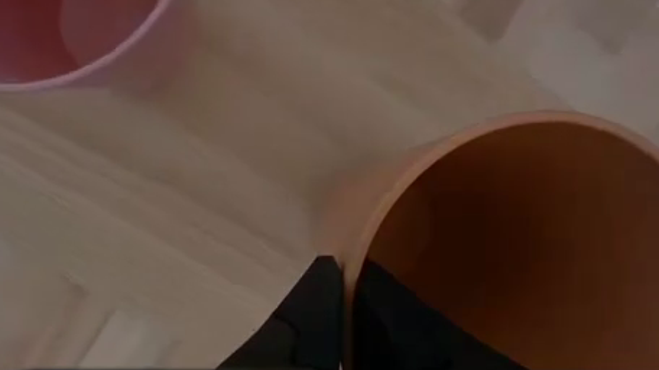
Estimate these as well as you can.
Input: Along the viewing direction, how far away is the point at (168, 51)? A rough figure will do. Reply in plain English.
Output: From the viewpoint of this photo, the point at (168, 51) is 20 cm away.
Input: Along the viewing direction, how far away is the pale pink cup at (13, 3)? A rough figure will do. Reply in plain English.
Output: From the viewpoint of this photo, the pale pink cup at (13, 3) is 16 cm away.
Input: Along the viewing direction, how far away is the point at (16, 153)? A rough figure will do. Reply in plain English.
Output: From the viewpoint of this photo, the point at (16, 153) is 19 cm away.
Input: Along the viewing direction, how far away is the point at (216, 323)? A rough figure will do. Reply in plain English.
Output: From the viewpoint of this photo, the point at (216, 323) is 21 cm away.
